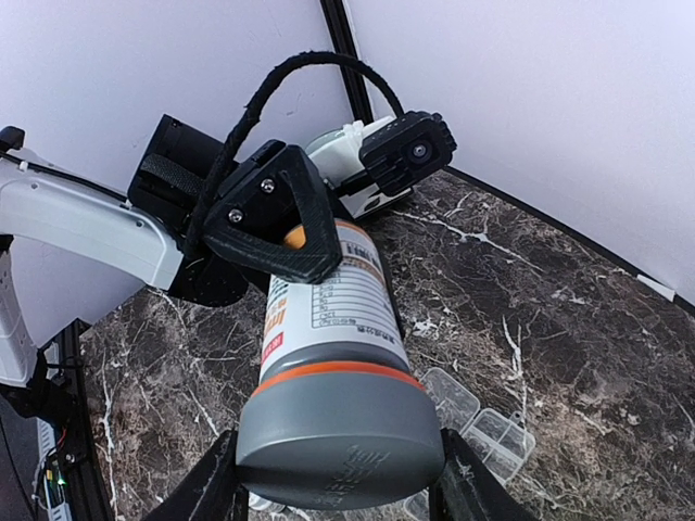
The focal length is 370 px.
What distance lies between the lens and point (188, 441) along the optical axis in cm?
39.1

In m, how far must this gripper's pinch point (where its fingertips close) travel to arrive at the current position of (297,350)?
0.032

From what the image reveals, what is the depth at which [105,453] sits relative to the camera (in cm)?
39.6

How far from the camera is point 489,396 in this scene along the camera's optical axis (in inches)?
13.57

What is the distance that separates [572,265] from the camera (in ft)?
1.365

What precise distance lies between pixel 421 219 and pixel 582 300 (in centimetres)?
25.9

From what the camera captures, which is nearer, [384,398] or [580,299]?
[384,398]

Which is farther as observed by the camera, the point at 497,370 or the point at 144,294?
the point at 144,294

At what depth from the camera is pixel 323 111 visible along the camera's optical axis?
719 mm

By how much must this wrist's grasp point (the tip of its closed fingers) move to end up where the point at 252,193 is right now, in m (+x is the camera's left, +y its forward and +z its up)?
(0.041, 0.080, 0.084)

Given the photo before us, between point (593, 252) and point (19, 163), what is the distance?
0.632 metres

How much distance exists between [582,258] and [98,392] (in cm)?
72.5

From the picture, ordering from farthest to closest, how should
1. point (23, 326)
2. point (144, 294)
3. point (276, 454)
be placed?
point (144, 294) > point (23, 326) > point (276, 454)

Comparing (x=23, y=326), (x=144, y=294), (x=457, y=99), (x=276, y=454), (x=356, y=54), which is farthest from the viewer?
(x=356, y=54)

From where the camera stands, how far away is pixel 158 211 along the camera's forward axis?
25.5 centimetres

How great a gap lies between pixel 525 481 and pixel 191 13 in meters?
0.759

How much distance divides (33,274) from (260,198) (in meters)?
0.623

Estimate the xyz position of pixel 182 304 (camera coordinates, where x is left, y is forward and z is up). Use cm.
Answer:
(24.5, 55.6, -6.8)

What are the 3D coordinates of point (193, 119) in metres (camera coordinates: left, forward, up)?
(0.247, 0.579, 0.244)

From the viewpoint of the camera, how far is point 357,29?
0.604 m

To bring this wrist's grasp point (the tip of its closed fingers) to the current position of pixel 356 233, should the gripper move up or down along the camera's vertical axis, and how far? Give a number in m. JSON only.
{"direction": "up", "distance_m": 0.064}

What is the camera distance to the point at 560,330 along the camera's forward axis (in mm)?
365

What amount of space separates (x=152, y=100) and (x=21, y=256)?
0.362 metres

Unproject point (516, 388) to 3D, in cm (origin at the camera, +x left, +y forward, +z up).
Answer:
(-18.6, 34.1, -13.1)

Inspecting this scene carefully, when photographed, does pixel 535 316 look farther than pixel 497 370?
Yes

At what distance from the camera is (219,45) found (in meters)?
0.535

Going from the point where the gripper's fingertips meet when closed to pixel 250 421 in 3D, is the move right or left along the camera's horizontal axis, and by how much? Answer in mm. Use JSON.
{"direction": "left", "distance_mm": 20}
